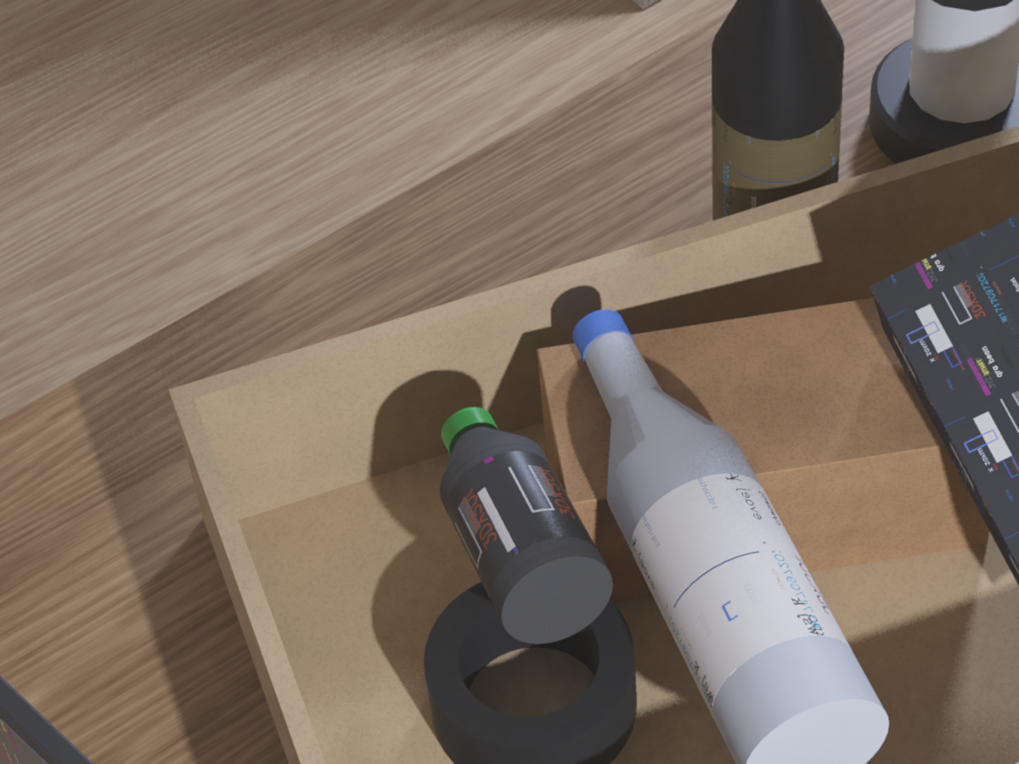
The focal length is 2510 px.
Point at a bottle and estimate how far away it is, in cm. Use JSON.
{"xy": [520, 530], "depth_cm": 129.4}
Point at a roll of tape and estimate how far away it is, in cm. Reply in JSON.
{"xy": [527, 738], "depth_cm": 131.8}
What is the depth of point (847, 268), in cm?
150.7
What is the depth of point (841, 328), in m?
1.416
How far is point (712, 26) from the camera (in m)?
1.733
